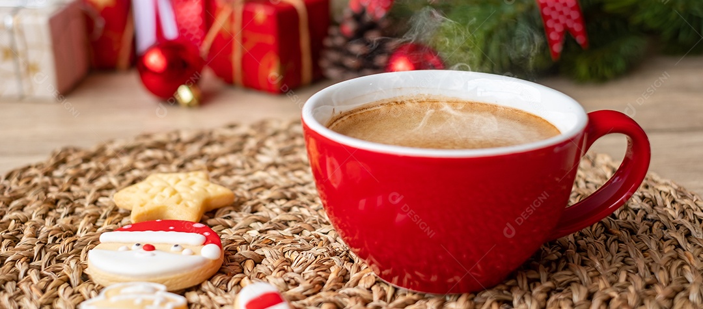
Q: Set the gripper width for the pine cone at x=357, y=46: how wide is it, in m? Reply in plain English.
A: The pine cone at x=357, y=46 measures 0.055 m across.
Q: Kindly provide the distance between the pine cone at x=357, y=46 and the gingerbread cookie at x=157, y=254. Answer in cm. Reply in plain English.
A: A straight line from the pine cone at x=357, y=46 to the gingerbread cookie at x=157, y=254 would be 32.0 cm long.
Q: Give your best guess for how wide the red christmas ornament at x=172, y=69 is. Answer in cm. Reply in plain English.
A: The estimated width of the red christmas ornament at x=172, y=69 is 4.1 cm.
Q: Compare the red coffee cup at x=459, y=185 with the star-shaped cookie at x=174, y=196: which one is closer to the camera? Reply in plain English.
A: Depth-wise, of the red coffee cup at x=459, y=185 and the star-shaped cookie at x=174, y=196, the nearer is the red coffee cup.
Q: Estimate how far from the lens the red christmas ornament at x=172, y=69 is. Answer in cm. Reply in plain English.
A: From the lens, the red christmas ornament at x=172, y=69 is about 64.1 cm away.
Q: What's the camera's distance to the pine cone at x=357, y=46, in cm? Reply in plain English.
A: The distance from the camera to the pine cone at x=357, y=46 is 69.8 cm.
